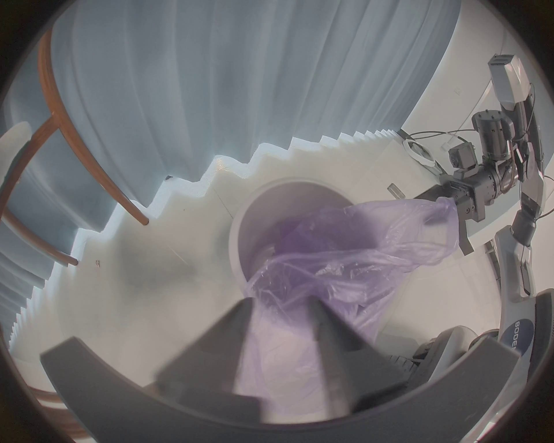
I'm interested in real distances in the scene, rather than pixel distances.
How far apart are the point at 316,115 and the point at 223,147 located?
463 millimetres

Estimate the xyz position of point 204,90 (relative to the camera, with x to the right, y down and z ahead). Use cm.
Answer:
(-21.0, -37.9, 32.0)

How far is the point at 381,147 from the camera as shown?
39.98 inches

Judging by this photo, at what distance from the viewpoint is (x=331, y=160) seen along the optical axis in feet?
2.452

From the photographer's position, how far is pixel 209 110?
0.392 m

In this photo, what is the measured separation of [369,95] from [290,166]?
0.719 meters

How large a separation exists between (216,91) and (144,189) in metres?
0.390

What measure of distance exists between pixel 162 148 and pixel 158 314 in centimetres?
50.0

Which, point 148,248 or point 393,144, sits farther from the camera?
point 393,144

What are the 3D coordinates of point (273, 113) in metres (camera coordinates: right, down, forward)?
(-0.013, -0.443, 0.531)

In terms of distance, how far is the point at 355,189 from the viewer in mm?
655

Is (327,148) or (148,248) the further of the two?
(327,148)

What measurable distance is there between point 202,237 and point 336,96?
0.788m

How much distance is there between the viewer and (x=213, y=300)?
13.66 inches

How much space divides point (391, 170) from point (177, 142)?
1.182 meters

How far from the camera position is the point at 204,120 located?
38.6 cm

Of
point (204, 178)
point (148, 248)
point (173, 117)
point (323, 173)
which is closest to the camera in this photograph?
point (173, 117)

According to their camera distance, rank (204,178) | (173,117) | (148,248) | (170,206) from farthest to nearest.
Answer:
(204,178) > (170,206) > (148,248) > (173,117)

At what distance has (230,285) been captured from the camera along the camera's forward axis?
376mm

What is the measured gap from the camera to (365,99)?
2.192 ft

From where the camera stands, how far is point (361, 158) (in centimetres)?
83.2

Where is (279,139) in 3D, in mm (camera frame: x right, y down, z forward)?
(11, -375, 636)

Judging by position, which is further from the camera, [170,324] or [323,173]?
[323,173]
